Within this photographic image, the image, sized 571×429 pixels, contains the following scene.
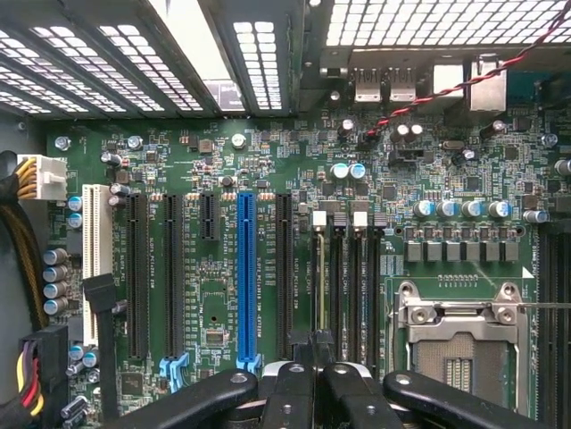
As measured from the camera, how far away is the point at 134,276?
0.635 ft

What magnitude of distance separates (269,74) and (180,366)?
0.156 m

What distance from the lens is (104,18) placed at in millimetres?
97

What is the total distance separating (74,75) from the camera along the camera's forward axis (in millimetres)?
137

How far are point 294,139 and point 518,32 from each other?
11.1 centimetres

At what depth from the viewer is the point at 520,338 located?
0.192 meters

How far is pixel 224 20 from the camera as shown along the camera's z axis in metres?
0.099

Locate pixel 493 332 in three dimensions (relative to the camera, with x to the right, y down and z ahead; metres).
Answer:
(0.113, 0.061, 0.188)

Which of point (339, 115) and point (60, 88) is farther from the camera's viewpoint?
point (339, 115)

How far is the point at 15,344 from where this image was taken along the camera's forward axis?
18.7 centimetres

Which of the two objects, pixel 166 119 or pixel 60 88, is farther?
pixel 166 119

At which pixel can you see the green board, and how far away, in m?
(268, 161), 0.197 m

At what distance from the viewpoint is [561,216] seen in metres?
0.191

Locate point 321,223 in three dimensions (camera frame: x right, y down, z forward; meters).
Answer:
(0.019, 0.002, 0.177)

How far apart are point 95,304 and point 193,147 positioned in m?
0.096

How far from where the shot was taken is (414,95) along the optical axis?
0.180 m

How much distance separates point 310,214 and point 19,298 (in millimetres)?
166

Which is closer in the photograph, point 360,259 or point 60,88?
point 60,88
